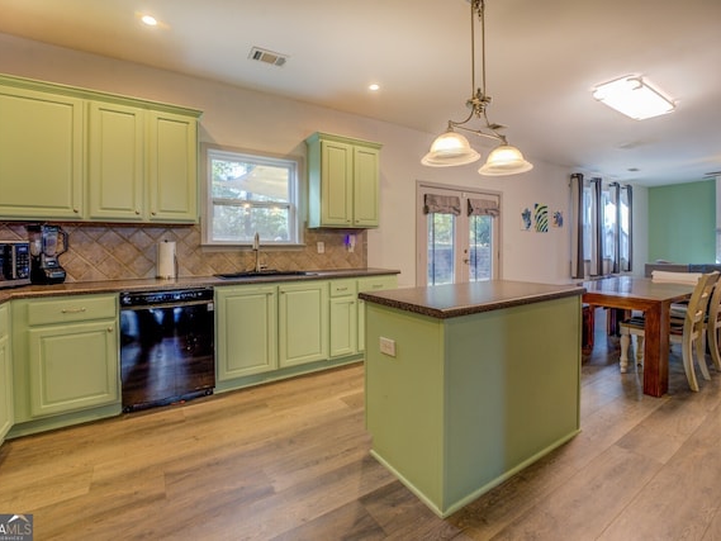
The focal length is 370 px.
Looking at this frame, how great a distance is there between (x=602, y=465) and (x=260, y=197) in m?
3.47

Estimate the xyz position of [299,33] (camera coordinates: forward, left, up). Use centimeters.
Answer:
(267, 44, 172)

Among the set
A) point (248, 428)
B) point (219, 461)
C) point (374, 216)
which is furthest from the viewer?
point (374, 216)

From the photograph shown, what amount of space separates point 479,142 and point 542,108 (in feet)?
4.58

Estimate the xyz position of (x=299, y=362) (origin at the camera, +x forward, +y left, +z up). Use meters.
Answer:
(3.40, 0.56, -0.86)

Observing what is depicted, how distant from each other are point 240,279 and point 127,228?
1.04 metres

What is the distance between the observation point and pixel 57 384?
7.84ft

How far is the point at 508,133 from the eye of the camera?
496 centimetres

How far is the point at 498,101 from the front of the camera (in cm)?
389

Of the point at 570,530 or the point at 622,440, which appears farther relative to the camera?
the point at 622,440

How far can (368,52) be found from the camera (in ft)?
9.56

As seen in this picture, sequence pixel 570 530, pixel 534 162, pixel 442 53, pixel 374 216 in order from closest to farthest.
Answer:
pixel 570 530
pixel 442 53
pixel 374 216
pixel 534 162

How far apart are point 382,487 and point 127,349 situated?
6.47 feet

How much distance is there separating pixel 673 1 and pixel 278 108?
3.16 m

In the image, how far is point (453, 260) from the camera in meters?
5.33

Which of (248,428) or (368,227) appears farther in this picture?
(368,227)

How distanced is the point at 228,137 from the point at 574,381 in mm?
3497

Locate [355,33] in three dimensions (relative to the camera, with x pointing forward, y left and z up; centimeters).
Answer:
(266, 4, 171)

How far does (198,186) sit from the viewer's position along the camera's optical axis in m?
3.18

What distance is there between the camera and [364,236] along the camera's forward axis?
4395 millimetres

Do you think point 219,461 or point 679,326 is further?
point 679,326

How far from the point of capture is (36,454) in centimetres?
216

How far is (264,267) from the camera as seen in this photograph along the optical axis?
147 inches
